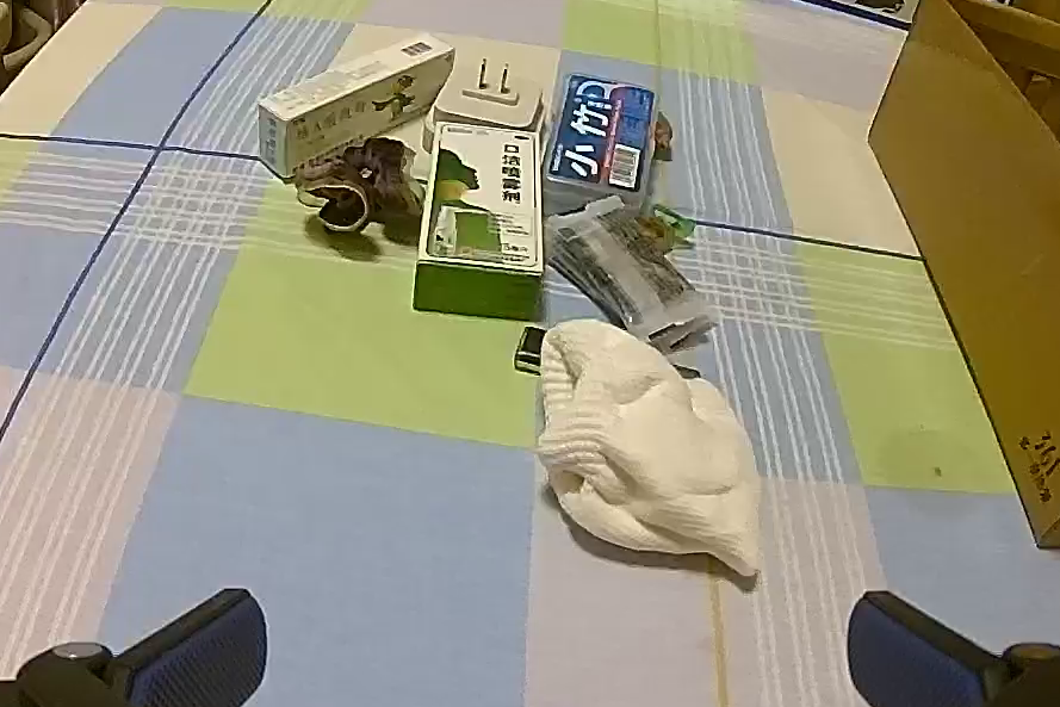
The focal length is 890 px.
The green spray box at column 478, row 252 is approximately 5.4 cm in width.
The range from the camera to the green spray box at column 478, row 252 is 38.7 cm.
